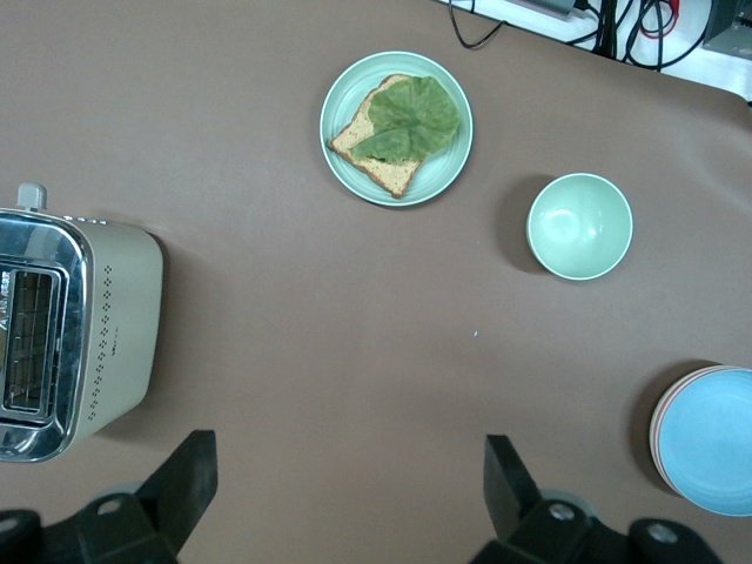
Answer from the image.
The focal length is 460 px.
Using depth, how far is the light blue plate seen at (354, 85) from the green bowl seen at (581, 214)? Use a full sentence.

Between the light blue plate seen at (354, 85) and the green bowl seen at (581, 214), the distance is 349 millimeters.

